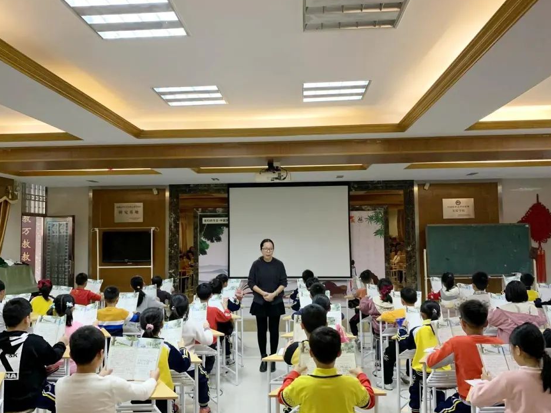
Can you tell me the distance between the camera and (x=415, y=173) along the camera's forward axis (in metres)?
8.31

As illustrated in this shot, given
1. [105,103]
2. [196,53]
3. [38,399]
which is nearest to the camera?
[38,399]

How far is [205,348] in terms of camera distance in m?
3.97

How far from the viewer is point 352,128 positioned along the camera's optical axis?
197 inches

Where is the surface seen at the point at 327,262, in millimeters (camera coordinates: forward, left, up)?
(8435, -923, -1011)

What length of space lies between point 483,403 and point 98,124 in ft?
13.0

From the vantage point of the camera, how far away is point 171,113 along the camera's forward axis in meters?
4.95

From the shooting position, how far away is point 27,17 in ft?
9.17

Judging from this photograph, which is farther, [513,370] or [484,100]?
[484,100]

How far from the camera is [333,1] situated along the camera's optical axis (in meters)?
2.68

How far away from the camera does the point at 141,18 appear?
9.33 feet

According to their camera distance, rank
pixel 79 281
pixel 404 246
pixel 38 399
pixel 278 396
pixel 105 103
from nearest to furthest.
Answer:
pixel 278 396
pixel 38 399
pixel 105 103
pixel 79 281
pixel 404 246

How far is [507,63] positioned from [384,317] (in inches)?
91.2

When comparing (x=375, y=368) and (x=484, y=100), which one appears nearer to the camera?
(x=484, y=100)

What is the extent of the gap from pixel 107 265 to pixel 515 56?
817 centimetres

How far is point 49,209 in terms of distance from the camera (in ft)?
30.9

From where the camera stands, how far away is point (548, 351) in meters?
3.81

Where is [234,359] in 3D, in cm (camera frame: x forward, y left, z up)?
(540, 47, -177)

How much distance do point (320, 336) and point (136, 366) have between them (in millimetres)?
1090

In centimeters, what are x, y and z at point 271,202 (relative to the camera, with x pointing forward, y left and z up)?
(859, 7, 7)

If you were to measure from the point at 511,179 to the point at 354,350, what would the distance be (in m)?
7.93

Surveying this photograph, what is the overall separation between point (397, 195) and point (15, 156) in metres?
7.21

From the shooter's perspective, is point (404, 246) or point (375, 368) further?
point (404, 246)
